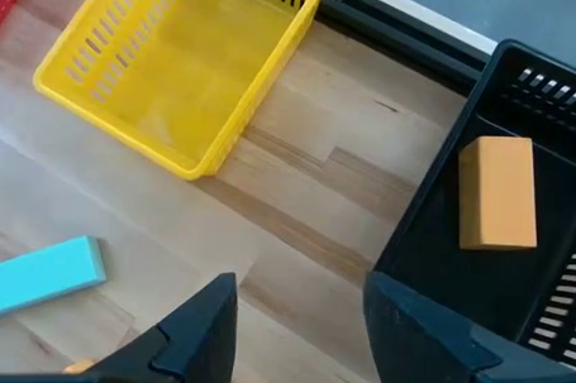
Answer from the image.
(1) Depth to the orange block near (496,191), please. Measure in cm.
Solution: 22.0 centimeters
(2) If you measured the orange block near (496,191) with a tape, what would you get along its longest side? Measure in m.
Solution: 0.062 meters
